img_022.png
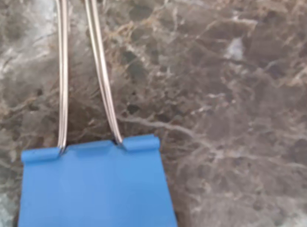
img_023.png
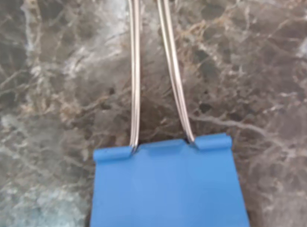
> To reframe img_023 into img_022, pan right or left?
Right
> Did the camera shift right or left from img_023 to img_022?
Right
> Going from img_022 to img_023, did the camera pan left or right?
Left
